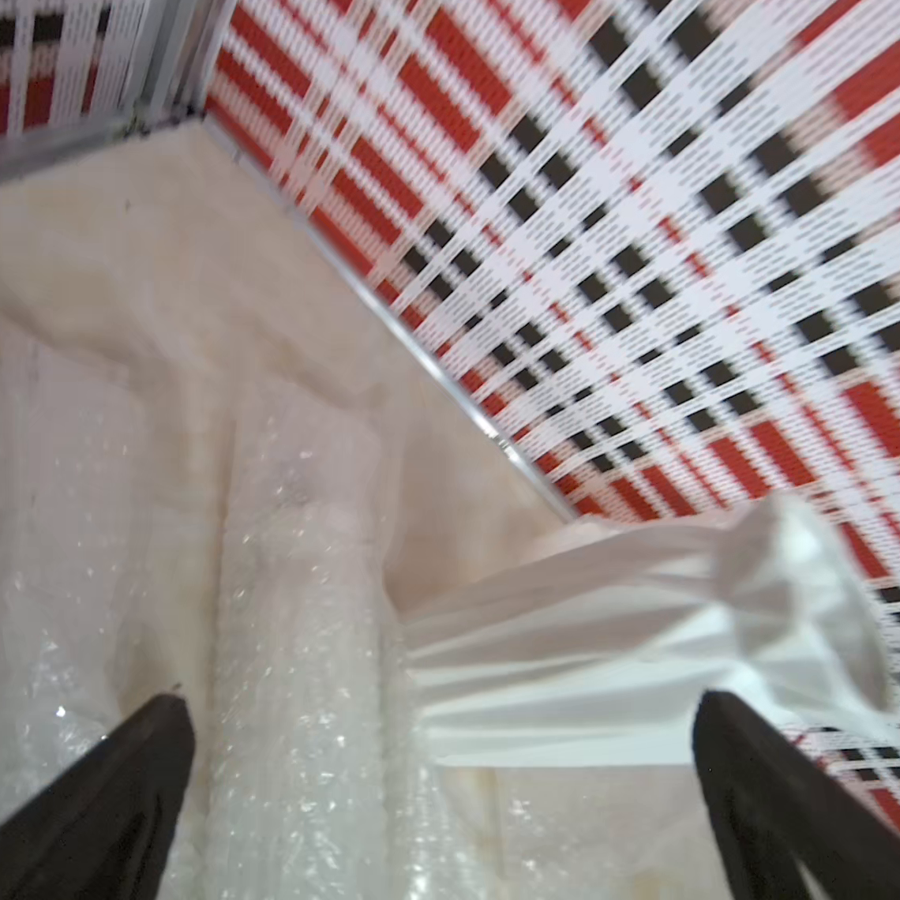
**Question:** Say how far the tool tip is from the bubble-wrap roll at pixel 298,819. Answer in inches. Just the number.
**Answer:** 6.3

